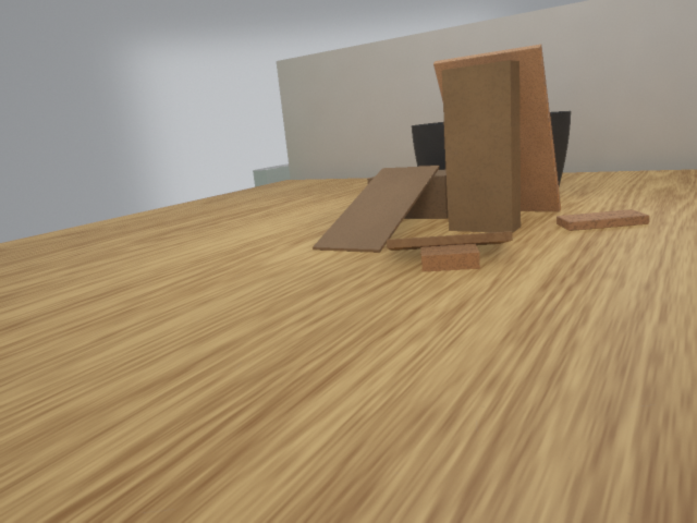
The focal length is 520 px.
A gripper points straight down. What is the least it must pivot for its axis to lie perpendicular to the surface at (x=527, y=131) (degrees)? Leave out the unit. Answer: 63
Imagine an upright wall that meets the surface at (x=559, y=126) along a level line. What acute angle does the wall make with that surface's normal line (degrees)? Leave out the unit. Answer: 86
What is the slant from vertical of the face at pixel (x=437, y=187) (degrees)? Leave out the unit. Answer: 0
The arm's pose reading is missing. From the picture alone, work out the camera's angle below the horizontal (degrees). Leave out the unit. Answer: 15
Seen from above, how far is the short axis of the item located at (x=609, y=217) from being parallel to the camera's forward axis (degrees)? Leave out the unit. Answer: 1
